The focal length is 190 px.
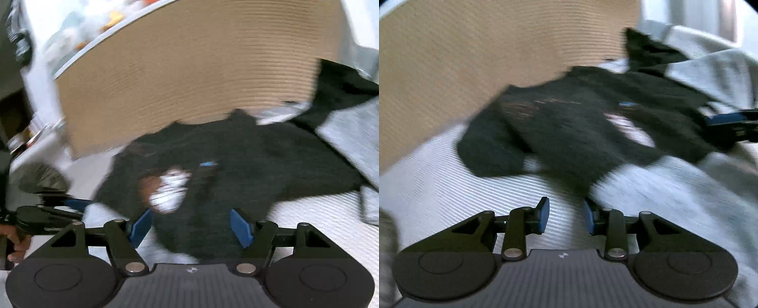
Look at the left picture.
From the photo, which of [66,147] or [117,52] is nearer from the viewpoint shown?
[117,52]

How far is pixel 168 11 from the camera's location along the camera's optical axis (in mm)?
419

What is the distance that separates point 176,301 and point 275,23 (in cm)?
53.6

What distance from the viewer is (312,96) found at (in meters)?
0.37

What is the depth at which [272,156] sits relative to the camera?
25.9cm

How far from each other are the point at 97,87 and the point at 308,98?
0.66m

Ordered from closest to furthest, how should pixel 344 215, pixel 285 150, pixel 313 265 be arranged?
1. pixel 313 265
2. pixel 344 215
3. pixel 285 150

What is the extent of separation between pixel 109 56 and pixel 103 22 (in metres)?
0.18

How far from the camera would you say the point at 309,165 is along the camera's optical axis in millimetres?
212

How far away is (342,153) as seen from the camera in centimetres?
18.7

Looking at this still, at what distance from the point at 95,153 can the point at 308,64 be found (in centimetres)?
78.0

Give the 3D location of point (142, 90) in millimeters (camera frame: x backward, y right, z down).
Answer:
(-534, -139, -193)

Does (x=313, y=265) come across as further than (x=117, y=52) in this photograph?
No

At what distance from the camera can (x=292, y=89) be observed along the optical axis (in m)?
0.40

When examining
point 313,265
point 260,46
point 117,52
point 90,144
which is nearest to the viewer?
point 313,265

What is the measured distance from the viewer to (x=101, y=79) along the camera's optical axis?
1.865ft

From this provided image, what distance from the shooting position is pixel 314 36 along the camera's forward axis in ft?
1.08

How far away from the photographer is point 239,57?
0.42 m

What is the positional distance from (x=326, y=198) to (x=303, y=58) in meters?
0.37

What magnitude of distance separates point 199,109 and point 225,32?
22.7 centimetres

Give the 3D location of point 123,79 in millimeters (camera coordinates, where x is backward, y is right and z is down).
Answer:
(-544, -211, -240)

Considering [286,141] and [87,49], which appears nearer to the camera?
[286,141]

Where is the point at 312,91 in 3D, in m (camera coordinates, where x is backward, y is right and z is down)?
(-0.378, 0.304, -0.162)
